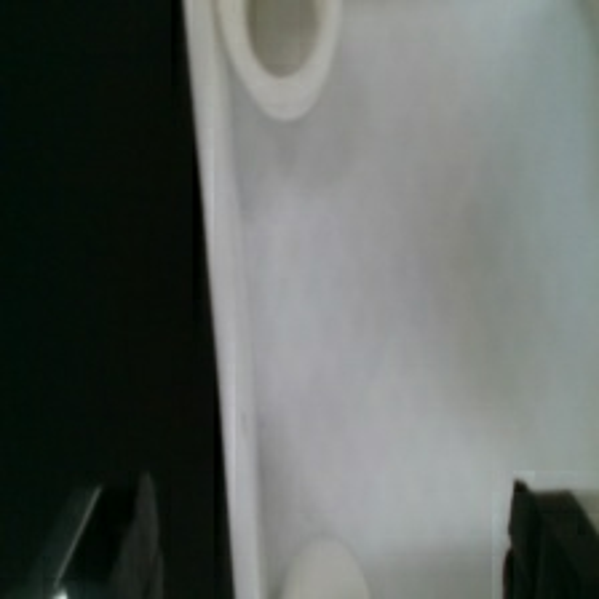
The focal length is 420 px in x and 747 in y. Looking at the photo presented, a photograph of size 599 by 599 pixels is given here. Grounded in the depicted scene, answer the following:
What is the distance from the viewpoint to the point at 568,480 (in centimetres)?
15.6

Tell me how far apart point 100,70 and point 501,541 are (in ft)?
0.56

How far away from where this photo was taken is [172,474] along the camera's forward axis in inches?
6.03

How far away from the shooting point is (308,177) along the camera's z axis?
0.479 feet

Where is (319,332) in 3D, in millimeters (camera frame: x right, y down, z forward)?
(6, 8, 150)

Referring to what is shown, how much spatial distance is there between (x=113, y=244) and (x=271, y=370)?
60 millimetres

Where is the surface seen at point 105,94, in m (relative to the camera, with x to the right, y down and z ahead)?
(-0.067, -0.038, 0.144)

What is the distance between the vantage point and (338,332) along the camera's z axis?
0.15 m

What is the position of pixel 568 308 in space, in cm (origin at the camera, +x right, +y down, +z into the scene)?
(9.4, 0.3, 15.1)

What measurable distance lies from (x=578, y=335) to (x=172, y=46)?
0.504 feet

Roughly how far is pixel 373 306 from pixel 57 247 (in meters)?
0.11

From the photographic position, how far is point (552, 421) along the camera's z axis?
154mm

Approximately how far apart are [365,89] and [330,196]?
0.077 feet

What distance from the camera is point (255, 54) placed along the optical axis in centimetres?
14.2

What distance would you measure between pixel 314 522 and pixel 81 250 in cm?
9.9

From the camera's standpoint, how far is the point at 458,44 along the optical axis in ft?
0.47

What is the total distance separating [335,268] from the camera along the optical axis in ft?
0.49

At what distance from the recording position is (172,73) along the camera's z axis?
14.4 cm
